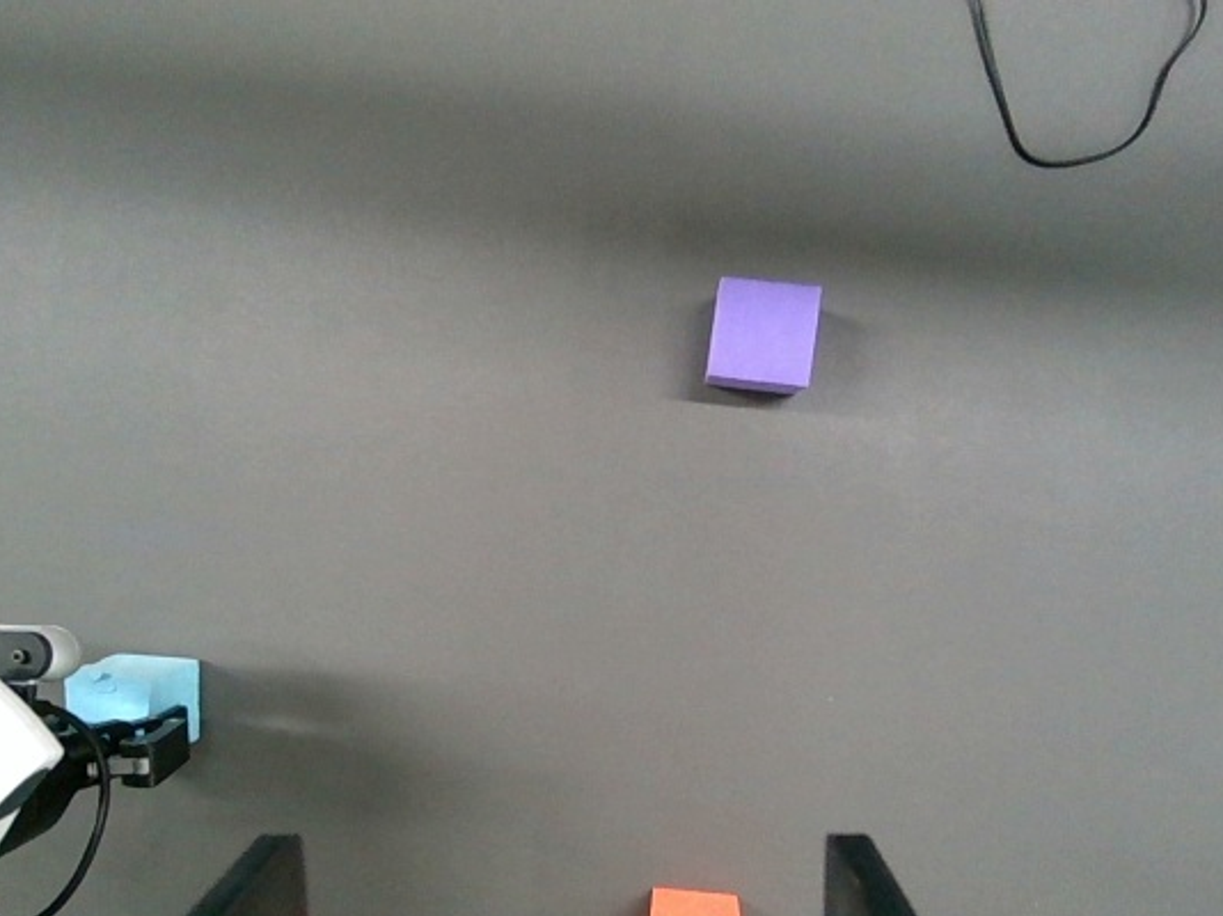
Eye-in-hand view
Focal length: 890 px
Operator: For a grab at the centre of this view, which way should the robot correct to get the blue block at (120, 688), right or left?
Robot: left
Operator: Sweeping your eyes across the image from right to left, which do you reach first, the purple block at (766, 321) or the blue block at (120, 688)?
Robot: the purple block
